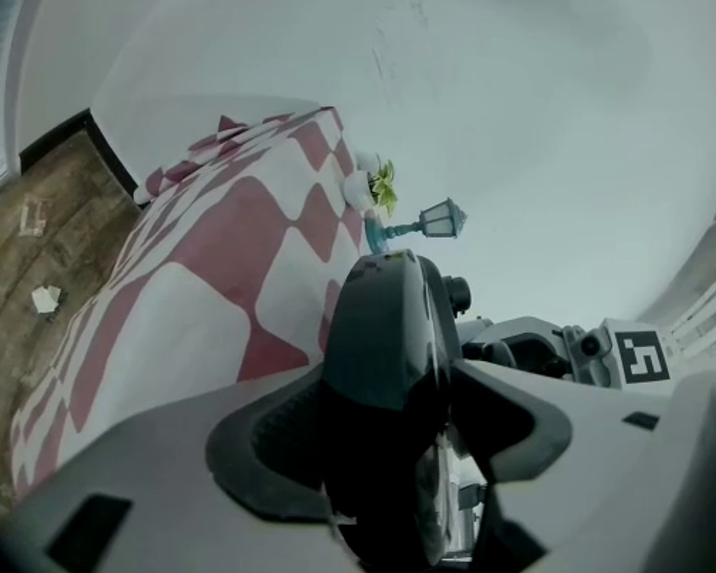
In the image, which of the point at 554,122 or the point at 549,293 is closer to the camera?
the point at 554,122

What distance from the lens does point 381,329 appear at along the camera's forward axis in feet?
0.321

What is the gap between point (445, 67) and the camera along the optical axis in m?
0.240

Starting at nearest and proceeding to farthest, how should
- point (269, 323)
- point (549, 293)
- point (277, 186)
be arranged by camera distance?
point (269, 323)
point (277, 186)
point (549, 293)

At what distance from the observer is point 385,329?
0.097 metres

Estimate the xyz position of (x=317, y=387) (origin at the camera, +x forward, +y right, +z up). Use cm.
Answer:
(9.3, -1.9, -4.5)

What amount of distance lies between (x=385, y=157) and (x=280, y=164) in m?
0.307

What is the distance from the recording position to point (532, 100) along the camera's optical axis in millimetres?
241

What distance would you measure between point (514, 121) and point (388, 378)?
51.5cm

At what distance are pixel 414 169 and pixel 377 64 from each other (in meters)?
0.222

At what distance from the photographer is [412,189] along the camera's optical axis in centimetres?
44.8

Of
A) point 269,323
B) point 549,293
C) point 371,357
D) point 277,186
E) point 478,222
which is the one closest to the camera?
point 371,357

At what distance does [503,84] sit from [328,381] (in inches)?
20.34

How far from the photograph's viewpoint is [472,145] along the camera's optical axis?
347 millimetres

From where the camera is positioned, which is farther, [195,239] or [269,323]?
[269,323]

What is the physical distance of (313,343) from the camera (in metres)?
0.177

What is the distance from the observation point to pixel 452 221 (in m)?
0.323

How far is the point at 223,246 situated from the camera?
0.372 feet

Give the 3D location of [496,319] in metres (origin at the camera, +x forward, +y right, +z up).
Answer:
(0.902, 0.657, -0.172)

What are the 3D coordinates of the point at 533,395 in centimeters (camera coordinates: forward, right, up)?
(6.0, 6.2, -4.3)

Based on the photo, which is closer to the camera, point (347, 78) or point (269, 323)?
point (269, 323)

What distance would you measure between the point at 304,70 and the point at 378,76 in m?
0.134

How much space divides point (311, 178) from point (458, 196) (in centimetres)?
38.4
